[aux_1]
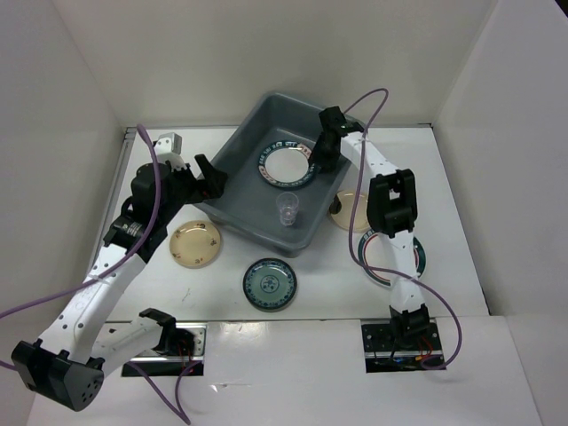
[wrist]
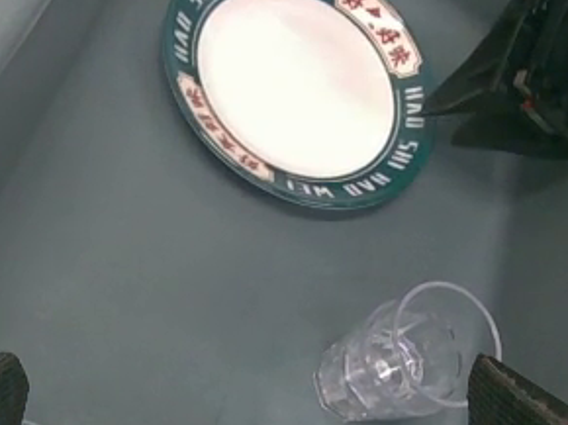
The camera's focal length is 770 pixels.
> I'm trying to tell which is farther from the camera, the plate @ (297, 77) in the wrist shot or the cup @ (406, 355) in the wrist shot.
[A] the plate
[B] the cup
A
